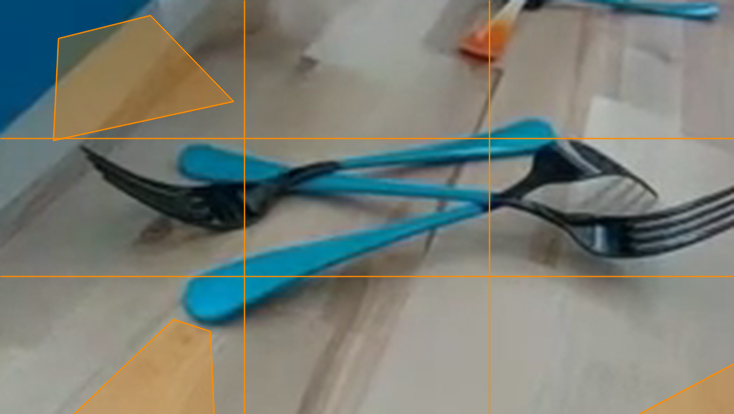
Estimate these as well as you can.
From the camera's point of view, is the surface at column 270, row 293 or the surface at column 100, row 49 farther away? The surface at column 100, row 49
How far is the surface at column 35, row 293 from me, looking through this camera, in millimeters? Approx. 269 mm
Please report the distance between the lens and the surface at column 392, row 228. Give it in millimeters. Approx. 307 mm
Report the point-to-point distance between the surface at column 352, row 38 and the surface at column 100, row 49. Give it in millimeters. Approx. 120 mm
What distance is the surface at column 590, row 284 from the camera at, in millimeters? Approx. 316 mm
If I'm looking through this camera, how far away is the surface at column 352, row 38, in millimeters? Approx. 460 mm
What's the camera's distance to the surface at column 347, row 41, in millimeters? Approx. 456 mm
